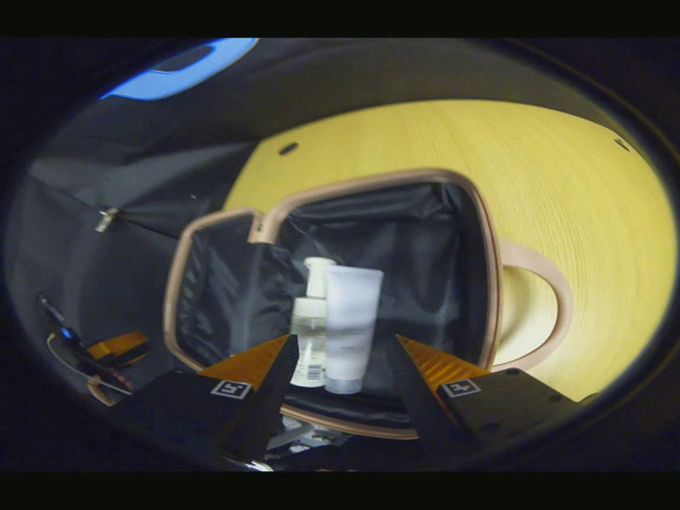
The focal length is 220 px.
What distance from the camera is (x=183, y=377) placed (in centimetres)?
5.9

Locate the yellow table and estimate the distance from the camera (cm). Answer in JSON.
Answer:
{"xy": [449, 142], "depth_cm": 28.4}

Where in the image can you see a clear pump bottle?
[311,333]

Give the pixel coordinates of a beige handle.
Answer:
[555,312]

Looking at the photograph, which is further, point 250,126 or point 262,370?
point 250,126

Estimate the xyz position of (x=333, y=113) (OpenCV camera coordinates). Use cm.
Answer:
(-1.4, -46.8, 47.6)

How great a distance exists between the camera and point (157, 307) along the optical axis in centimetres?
57.0

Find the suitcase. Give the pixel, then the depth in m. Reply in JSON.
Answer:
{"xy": [492, 283], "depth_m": 0.141}

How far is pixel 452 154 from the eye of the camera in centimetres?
27.6

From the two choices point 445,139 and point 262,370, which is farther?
point 445,139

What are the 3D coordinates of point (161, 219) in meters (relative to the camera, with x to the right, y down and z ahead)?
(-0.476, -0.125, 0.401)

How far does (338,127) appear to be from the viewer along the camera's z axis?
46.0 cm

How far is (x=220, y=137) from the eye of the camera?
0.372 meters

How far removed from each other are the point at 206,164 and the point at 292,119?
0.267m

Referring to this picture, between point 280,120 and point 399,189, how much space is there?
0.452 metres

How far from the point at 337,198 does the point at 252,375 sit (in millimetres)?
244

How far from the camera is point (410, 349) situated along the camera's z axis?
0.120 meters

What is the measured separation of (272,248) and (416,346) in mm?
243

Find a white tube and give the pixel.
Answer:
(350, 318)

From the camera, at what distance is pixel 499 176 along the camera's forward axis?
228mm

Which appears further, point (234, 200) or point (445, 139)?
point (234, 200)

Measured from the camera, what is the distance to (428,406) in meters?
0.062
